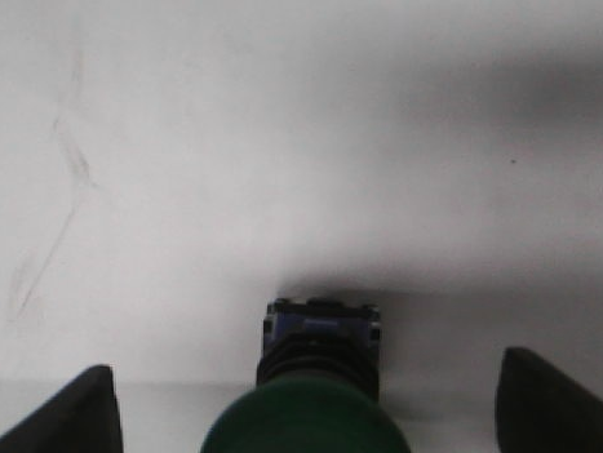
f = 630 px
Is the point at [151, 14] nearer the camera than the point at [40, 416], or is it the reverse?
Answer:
Closer: the point at [40, 416]
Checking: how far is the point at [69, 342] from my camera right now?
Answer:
That's 7.5 inches.
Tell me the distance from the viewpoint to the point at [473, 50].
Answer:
Looks like 6.9 inches.
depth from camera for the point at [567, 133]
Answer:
It's 6.9 inches away.
